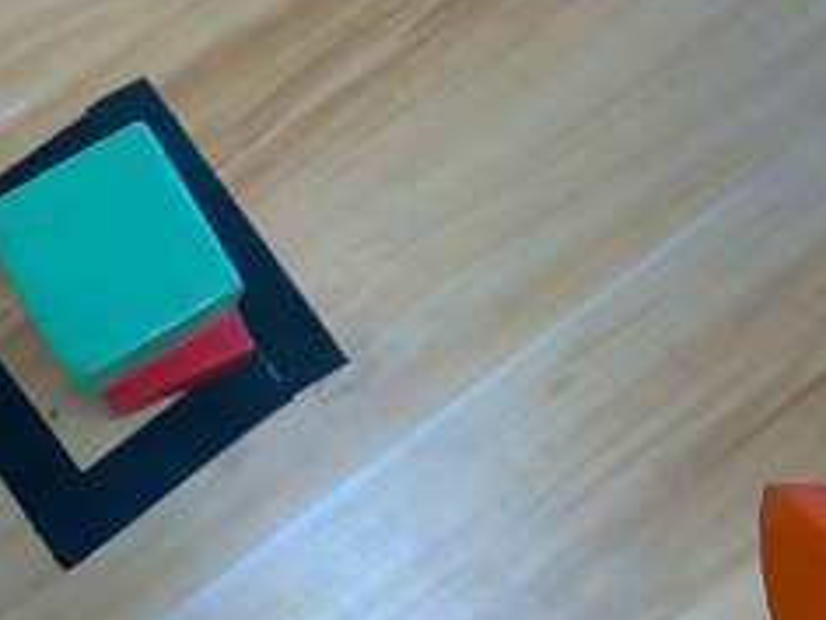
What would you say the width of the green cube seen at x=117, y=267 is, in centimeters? I'd put it at 4.5 cm.
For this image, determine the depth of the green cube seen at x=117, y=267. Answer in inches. I'd say 12.5 in.
